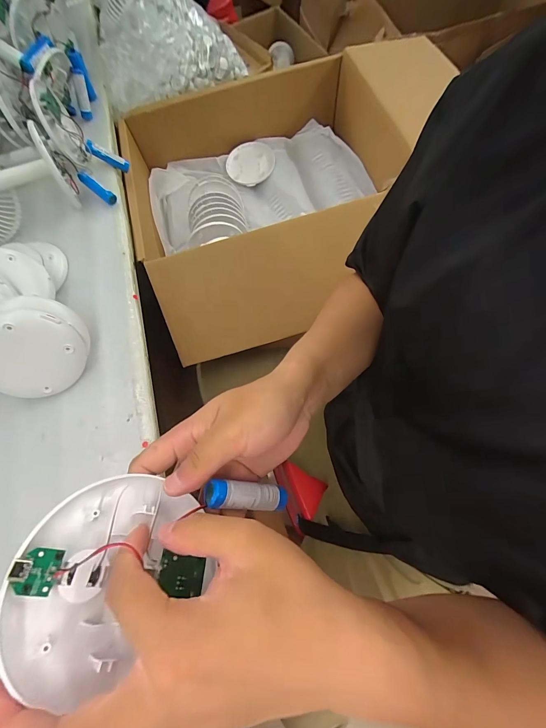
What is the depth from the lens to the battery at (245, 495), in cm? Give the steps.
Edges: (202, 493), (287, 497)
Actual span across the line of sight ≈ 6.3 cm
Span in the image = √((287 - 202)² + (497 - 493)²) = 85 px
Focal length ≈ 310 px
Depth = focal length × actual span / span in the image = 310 × 6.3 / 85 = 23.0 cm
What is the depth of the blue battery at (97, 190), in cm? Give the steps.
Edges: (78, 172), (116, 203)
Actual span across the line of sight ≈ 7.8 cm
Span in the image = √((116 - 78)² + (203 - 172)²) = 49 px
Depth = focal length × actual span / span in the image = 310 × 7.8 / 49 = 49.3 cm
